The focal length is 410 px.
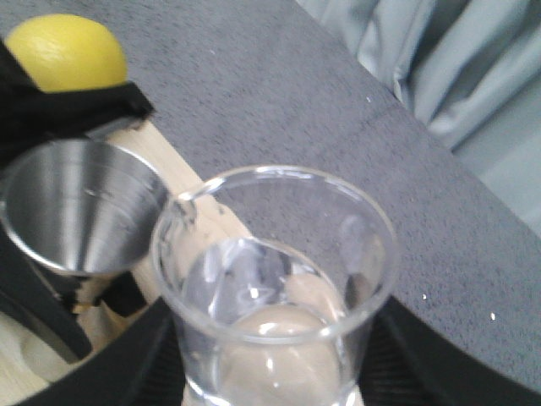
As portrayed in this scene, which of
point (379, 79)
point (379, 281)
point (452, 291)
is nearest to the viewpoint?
point (379, 281)

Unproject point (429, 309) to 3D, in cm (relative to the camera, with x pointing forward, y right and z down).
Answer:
(35.6, 13.3, 9.9)

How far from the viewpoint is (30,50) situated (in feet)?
0.761

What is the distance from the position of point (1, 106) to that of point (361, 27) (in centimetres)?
47.6

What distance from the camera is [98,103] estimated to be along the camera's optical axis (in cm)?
18.9

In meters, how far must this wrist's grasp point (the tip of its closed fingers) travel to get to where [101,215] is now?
0.067

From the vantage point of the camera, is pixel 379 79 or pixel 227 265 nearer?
pixel 227 265

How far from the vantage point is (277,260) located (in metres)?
0.104

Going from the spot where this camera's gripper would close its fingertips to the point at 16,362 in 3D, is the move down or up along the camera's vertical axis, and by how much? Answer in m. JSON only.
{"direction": "down", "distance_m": 0.048}

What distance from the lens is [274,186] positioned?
8.6 cm

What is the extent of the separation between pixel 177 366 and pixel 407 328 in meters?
0.052

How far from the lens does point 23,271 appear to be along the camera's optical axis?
5.49 inches

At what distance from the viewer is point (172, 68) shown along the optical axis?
386 mm

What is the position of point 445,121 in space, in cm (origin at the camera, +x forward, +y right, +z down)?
(50.2, 20.7, -8.7)

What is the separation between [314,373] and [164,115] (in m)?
0.303

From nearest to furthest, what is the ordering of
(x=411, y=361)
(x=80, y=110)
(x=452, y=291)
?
(x=411, y=361)
(x=80, y=110)
(x=452, y=291)

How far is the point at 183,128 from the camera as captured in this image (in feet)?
1.155

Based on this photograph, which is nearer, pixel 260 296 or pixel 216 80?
pixel 260 296

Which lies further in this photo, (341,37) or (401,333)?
(341,37)

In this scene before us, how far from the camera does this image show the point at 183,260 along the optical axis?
92mm

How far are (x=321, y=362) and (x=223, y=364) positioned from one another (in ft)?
0.066

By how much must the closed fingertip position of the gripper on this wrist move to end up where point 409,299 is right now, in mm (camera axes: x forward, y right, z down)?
(235, 114, 58)

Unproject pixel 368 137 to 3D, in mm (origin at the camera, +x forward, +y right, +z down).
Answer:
(460, 106, -63)

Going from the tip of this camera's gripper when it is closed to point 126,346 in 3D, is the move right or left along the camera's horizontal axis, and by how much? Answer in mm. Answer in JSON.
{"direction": "left", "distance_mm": 29}

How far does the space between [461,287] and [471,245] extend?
61mm

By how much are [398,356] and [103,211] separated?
104mm

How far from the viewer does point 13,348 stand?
0.659 feet
